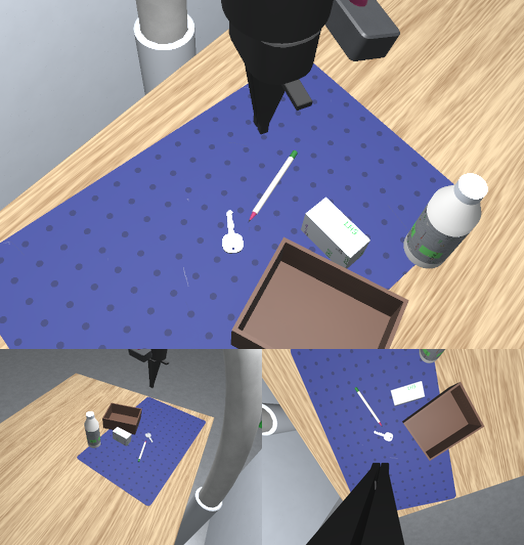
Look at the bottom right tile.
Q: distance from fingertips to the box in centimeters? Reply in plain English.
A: I estimate 22.4 centimetres.
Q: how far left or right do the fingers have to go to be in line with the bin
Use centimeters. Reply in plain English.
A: It's 15.8 centimetres to the right.
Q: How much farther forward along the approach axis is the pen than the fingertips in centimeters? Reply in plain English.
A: I'd say 24.1 centimetres.
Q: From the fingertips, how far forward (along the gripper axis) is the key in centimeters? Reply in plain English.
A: 24.2 centimetres from the fingertips.
